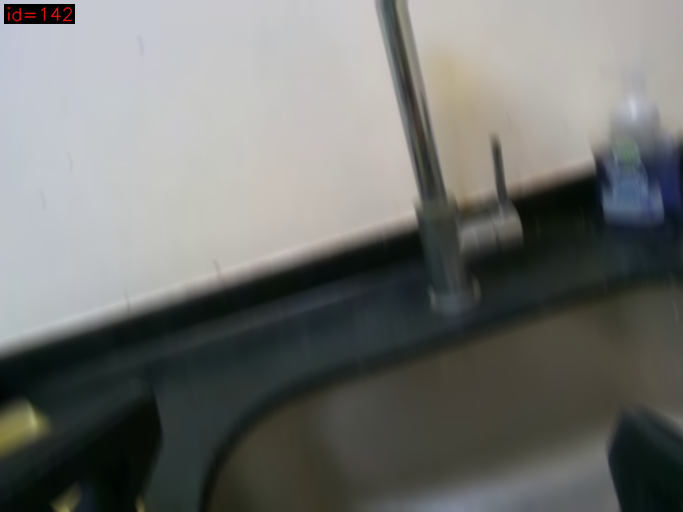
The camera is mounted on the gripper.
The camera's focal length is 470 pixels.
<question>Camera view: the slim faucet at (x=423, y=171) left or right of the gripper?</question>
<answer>Right.</answer>
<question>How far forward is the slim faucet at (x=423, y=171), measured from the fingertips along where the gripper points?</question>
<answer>Approx. 11.8 in.</answer>
